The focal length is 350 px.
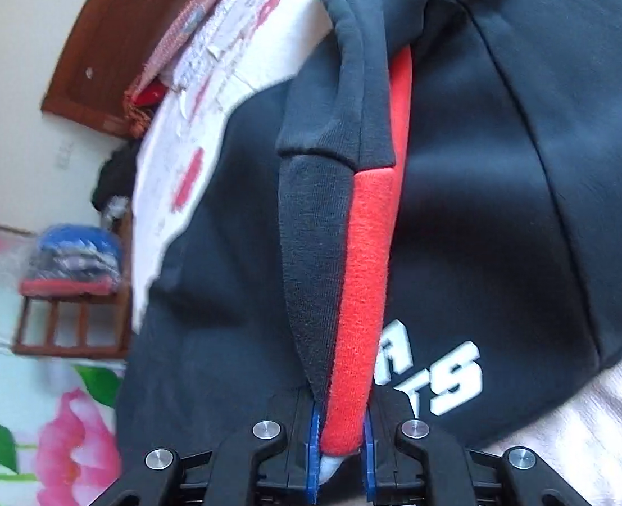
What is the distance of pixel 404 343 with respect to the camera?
0.417 ft

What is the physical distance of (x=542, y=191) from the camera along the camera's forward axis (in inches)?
3.67

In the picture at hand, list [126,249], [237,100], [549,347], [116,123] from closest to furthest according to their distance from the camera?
[549,347] < [237,100] < [126,249] < [116,123]

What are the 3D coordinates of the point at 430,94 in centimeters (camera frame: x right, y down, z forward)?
(5.3, -7.3, 14.0)

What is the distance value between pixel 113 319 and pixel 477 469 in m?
1.520

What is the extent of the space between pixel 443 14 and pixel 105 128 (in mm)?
1922

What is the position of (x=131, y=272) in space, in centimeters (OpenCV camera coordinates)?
(-60.7, 5.6, 106.1)

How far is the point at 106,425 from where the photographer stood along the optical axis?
113.3 cm

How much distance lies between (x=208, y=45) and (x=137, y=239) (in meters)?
0.542

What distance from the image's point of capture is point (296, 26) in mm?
335

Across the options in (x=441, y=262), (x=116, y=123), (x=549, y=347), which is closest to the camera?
(x=549, y=347)

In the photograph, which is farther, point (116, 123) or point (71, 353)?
point (116, 123)

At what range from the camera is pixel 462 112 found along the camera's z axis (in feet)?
0.419

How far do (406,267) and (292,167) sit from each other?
6.2 cm

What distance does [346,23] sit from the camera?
4.44 inches

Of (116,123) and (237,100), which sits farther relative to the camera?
(116,123)

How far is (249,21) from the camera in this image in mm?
528

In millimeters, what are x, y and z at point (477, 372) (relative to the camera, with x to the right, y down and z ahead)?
(57, 40, 105)

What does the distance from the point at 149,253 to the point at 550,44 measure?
0.656 m

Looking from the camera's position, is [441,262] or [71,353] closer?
[441,262]

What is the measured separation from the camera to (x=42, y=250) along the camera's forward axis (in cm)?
107.9

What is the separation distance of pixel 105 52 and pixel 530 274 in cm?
203.8

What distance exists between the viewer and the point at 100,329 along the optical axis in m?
1.226
